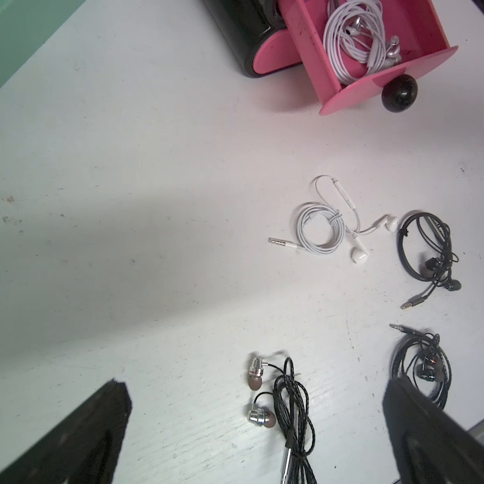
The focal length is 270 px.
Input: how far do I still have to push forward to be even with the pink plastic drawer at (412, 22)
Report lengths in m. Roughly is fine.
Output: 0.30 meters
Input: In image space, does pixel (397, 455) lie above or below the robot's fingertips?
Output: below
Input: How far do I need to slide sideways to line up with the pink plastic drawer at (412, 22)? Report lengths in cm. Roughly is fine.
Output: right 17 centimeters
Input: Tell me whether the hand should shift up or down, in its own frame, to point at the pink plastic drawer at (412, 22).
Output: up
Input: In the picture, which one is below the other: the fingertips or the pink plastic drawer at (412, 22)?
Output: the fingertips
